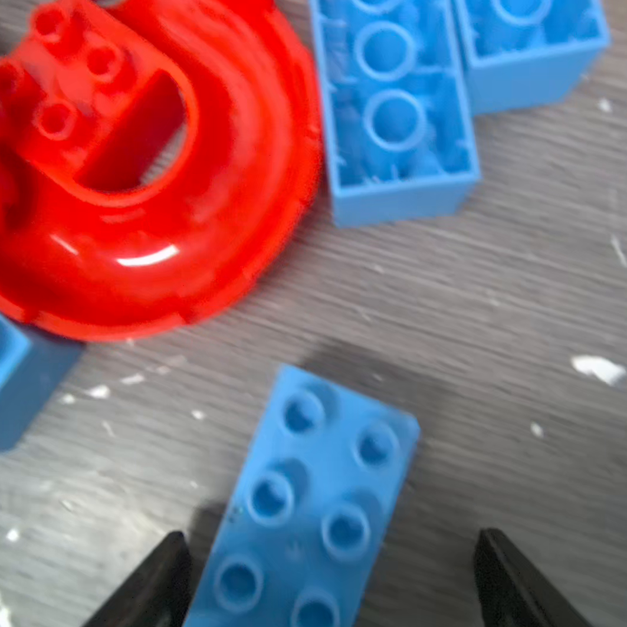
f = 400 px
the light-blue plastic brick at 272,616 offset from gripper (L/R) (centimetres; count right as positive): -1.1
